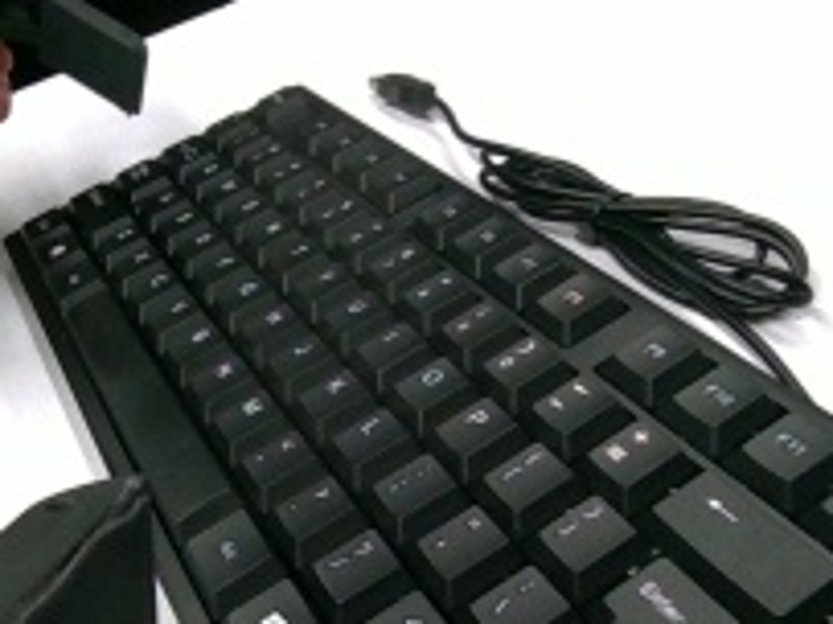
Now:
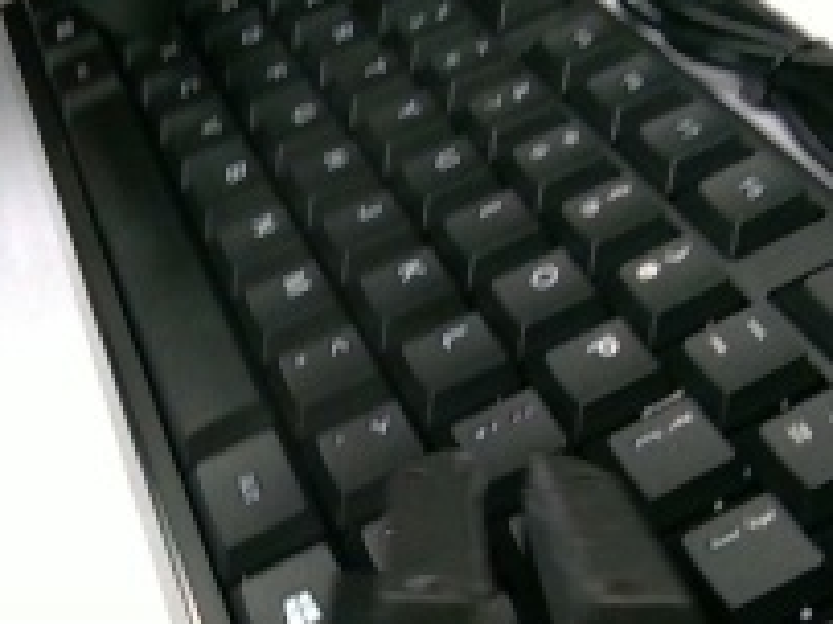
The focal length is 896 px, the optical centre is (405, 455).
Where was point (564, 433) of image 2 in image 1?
[453, 478]
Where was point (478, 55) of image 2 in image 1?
[375, 232]
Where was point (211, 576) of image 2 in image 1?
[205, 618]
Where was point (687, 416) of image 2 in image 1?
[538, 454]
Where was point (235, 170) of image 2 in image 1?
[200, 334]
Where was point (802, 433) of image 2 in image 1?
[617, 452]
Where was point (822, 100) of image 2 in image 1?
[630, 233]
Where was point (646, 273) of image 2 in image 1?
[505, 363]
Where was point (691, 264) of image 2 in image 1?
[536, 354]
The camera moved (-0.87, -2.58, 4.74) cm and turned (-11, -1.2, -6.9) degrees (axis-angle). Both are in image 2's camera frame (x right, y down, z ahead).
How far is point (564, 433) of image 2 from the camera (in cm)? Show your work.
Match in image 1: (453, 478)
Lens distortion: small
Without the rotation = (453, 478) rotated by (11, 1.2, 6.9) degrees = (480, 312)
Shift in y = 312 - 433 = -121 px
Pixels from centre = 312 - 455 = -143 px
Depth = (focal length · move down - pixels from centre · move ahead) / shift = (896 · (-2.58) - (-143) · 4.74) / (-121) = (-2311.68 - (-677.82)) / (-121) = -1633.86 / (-121) = 13.5 cm
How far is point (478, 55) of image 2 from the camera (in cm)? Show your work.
Match in image 1: (375, 232)
Lens distortion: small
Without the rotation = (375, 232) rotated by (11, 1.2, 6.9) degrees = (432, 37)
Shift in x = 432 - 478 = -46 px
Pixels from centre = 432 - 405 = 27 px
Depth = (focal length · move right - pixels from centre · move ahead) / shift = (896 · (-0.87) - 27 · 4.74) / (-46) = (-779.52 - 127.98) / (-46) = -907.5 / (-46) = 19.7 cm
